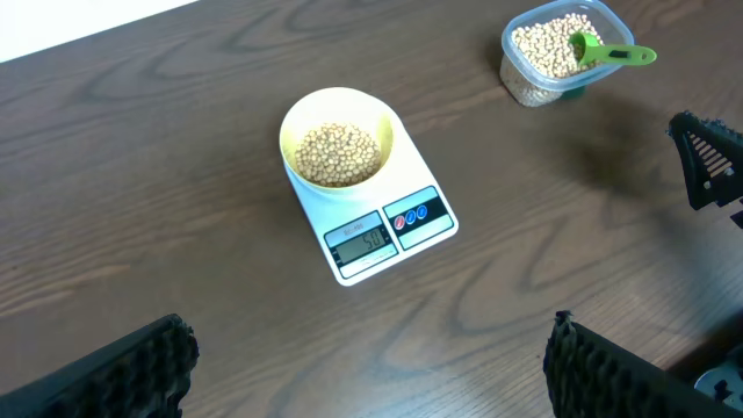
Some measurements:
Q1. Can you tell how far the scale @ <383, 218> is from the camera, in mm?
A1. About 425 mm.

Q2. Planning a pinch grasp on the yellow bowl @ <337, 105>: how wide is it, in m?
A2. About 0.117 m.

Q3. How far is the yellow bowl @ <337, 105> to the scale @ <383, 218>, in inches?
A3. About 5.4 in.

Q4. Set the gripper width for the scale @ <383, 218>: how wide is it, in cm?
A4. About 14.9 cm.

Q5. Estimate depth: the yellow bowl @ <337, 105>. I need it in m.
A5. About 0.418 m.

